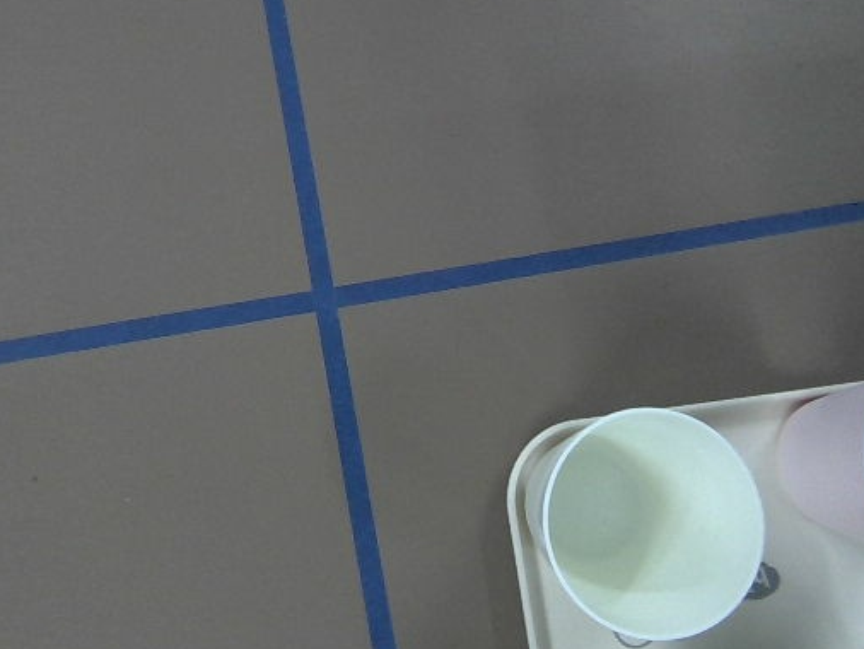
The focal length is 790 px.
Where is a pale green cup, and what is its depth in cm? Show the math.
Position in the image: (654, 521)
Opposite edges: (570, 441), (735, 606)
Size in pixels = √((735 − 570)² + (606 − 441)²) = 233 px
True size ≈ 9.8 cm
Depth = focal length × true size / size in pixels = 790 × 9.8 / 233 = 33.2 cm
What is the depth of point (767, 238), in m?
0.385
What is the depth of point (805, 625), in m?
0.346
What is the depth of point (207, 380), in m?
0.358
